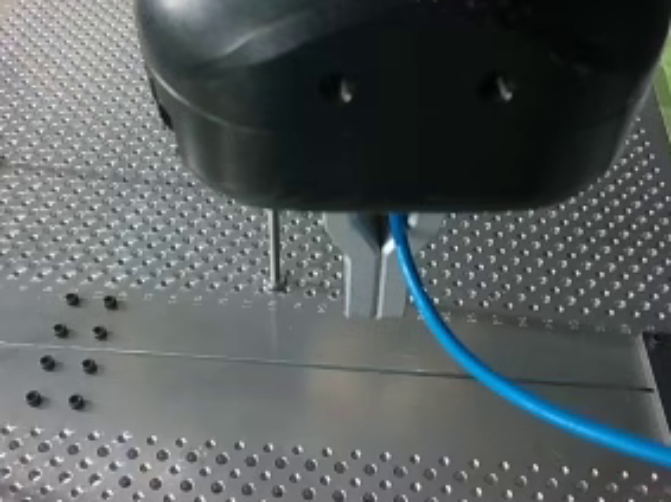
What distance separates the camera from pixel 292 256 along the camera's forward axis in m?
0.613

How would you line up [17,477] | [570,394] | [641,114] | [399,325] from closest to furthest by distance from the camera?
[17,477] → [570,394] → [399,325] → [641,114]

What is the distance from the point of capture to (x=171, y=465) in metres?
0.480

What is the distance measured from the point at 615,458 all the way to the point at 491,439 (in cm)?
8.4

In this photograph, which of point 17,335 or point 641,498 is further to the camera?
point 17,335

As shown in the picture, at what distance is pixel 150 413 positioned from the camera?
50.6 cm

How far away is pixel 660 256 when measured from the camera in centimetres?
63.0

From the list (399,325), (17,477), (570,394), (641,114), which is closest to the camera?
(17,477)

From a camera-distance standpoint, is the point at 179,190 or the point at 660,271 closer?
the point at 660,271

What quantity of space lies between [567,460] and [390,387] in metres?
0.131

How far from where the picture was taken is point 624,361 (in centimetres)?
55.6

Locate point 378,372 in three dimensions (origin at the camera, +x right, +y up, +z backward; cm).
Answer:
(3.2, -9.2, -53.9)

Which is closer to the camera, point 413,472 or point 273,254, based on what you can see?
point 413,472

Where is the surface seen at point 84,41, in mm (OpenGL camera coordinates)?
(-285, 238, -817)

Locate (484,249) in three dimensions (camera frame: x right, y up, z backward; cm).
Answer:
(13.0, 0.1, -62.8)

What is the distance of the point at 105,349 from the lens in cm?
54.0

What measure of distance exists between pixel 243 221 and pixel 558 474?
1.079 feet

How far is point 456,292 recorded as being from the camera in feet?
1.947

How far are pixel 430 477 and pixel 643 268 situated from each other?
0.275 m

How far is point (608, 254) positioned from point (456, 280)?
13.8cm

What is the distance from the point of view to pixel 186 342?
549mm

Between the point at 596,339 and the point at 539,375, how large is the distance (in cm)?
6.1

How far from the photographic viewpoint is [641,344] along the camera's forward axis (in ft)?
1.856
